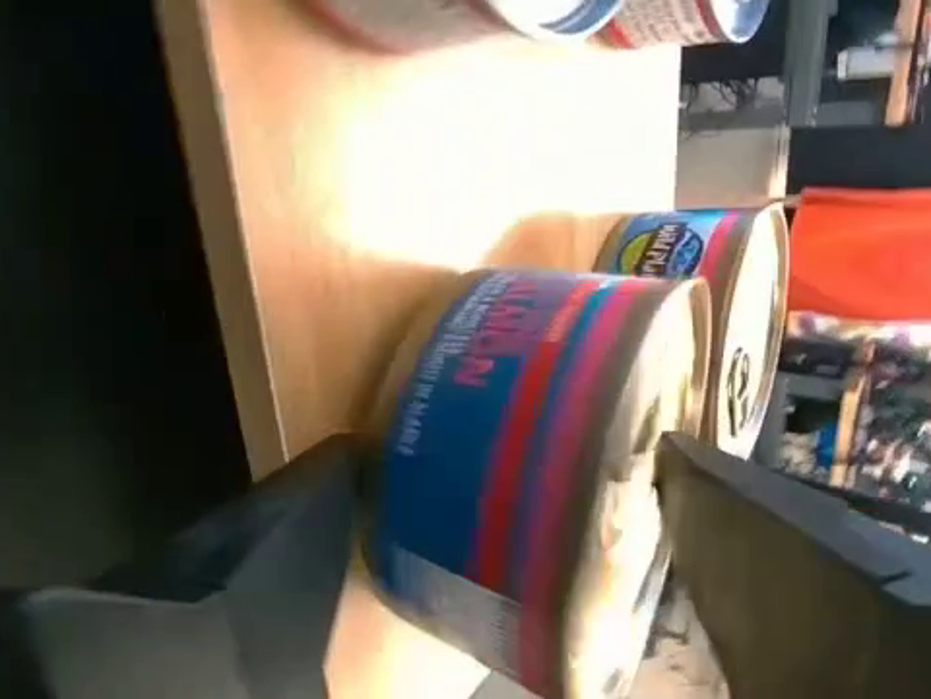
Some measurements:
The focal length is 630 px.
- Which way must the camera pan, left or right, for the blue-labelled tin @ (736, 319) to arrive at the middle of the frame?
- right
- Turning the picture 90 degrees anticlockwise into portrait, which half would hold the blue-labelled tin @ (736, 319), the bottom or top?
- top
